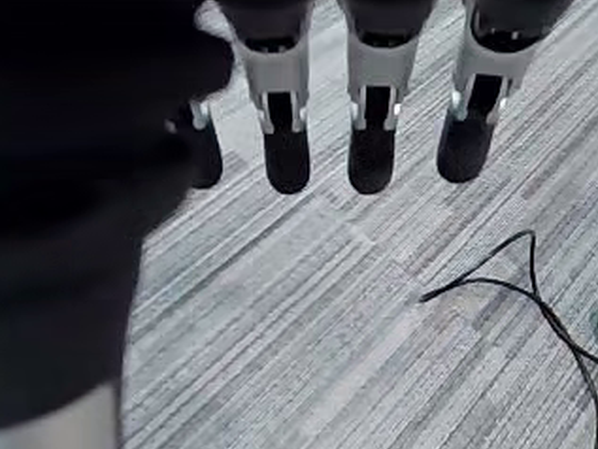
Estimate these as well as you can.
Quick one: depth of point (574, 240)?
78.6 centimetres.
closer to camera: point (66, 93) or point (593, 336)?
Point (66, 93).
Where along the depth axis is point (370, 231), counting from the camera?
75.3 centimetres.
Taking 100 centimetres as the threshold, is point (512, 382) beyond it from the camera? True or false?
False.
